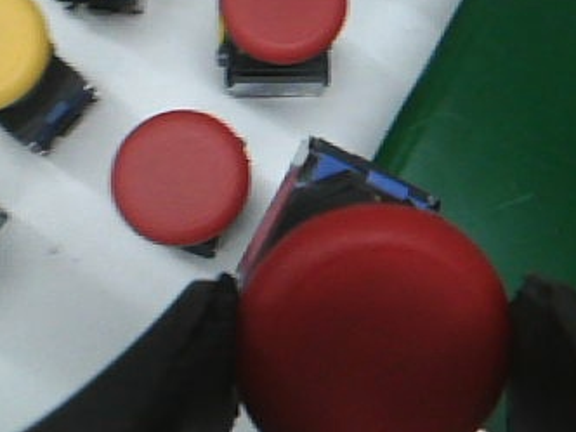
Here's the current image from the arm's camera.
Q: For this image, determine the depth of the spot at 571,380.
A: 0.097 m
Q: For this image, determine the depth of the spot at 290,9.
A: 0.248 m
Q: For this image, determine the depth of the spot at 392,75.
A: 0.324 m
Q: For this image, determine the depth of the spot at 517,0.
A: 0.256 m
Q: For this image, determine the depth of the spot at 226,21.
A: 0.249 m
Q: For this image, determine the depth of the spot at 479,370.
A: 0.118 m
